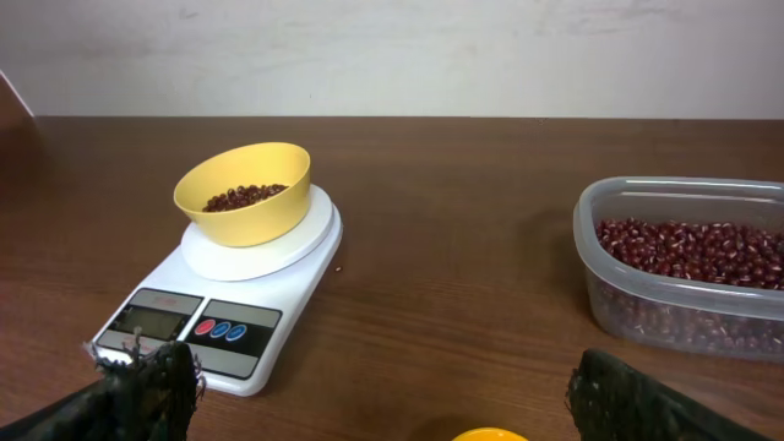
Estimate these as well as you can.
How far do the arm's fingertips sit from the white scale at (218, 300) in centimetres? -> 26.1 centimeters
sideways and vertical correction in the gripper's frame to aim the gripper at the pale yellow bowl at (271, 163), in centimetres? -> left 11.9 centimeters; down 4.2 centimeters
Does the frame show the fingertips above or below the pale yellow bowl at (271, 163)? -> below
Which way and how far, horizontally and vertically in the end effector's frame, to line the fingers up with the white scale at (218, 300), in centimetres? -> left 13.7 centimeters; down 11.9 centimeters
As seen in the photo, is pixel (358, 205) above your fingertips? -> yes
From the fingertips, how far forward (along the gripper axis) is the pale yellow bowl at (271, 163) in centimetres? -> 30.9 centimeters
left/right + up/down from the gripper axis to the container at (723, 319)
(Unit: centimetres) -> right 18.6 centimeters; down 7.1 centimeters
